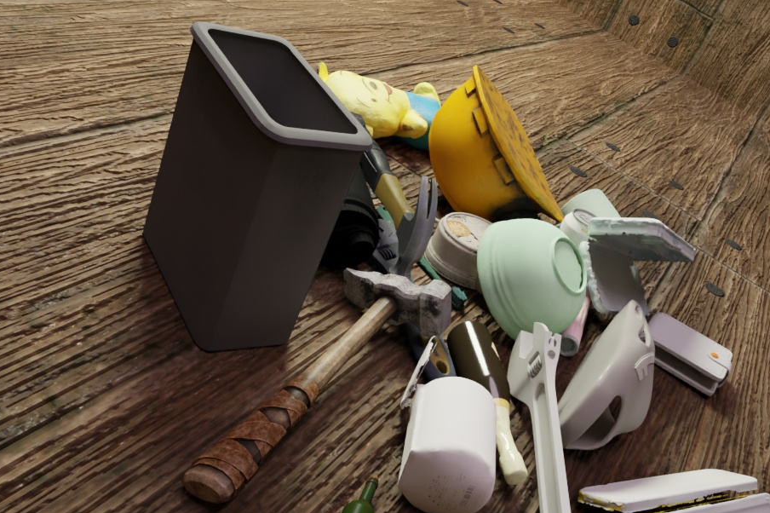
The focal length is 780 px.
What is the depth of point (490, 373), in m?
0.716
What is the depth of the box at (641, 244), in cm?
98.7
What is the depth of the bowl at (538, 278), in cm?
88.4
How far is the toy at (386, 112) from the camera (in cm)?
116.3
